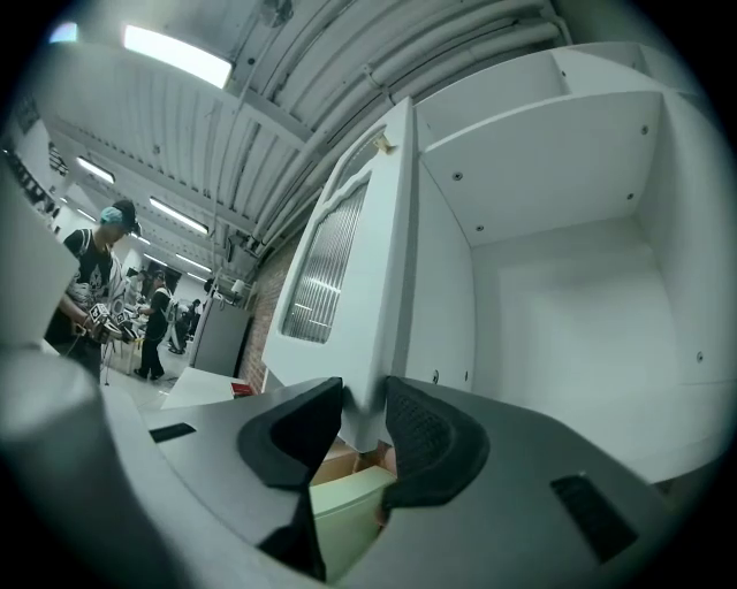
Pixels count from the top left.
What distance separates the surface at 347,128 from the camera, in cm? 108.6 cm
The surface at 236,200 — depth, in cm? 203.9 cm
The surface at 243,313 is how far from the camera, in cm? 187.5 cm
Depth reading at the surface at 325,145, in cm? 121.6 cm
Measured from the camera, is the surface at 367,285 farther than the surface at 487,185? no
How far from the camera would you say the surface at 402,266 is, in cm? 13.1 cm
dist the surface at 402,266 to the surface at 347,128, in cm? 159.7 cm
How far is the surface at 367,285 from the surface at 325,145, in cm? 167.9 cm
